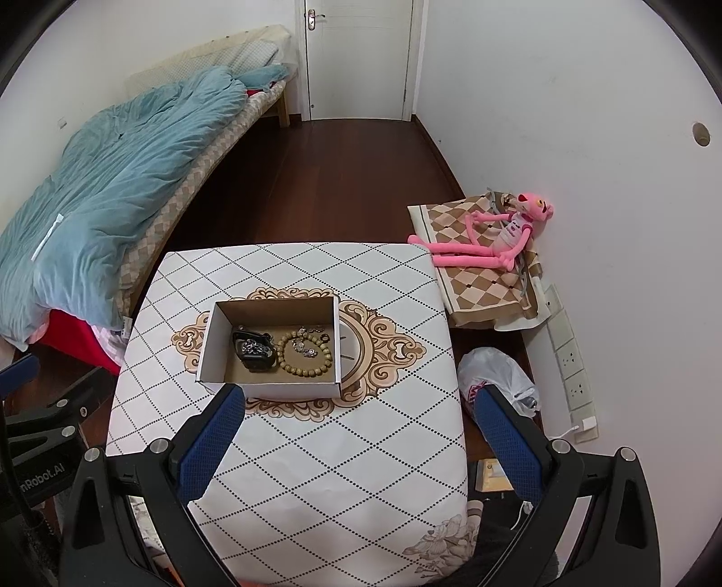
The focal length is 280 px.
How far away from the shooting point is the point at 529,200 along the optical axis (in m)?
0.63

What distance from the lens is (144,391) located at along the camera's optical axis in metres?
0.34

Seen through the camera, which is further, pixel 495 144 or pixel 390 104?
pixel 390 104

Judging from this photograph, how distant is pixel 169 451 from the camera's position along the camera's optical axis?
61 mm

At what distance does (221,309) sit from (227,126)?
103.5 cm

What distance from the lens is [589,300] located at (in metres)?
0.51

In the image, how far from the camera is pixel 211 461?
74 mm

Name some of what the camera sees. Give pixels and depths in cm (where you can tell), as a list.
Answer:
- blue quilt [104, 181]
- pink plush toy [491, 239]
- white plastic bag [496, 375]: 69.6 cm
- patterned table [361, 452]: 32.5 cm
- black watch [254, 352]: 37.4 cm
- tan bead bracelet [305, 355]

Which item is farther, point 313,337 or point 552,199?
point 552,199

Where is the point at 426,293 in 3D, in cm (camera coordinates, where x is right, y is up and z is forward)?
(11.4, 2.3, 46.2)

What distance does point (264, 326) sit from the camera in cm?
41.5

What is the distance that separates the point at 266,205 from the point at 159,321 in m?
1.05

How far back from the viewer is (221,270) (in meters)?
0.48

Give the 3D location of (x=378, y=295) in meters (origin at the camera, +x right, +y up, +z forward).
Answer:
(0.033, 0.020, 0.459)

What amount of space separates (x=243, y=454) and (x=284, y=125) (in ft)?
7.83

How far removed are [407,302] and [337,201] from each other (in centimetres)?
104.4

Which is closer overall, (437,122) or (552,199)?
(552,199)

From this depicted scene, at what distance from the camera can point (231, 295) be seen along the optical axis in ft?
1.48
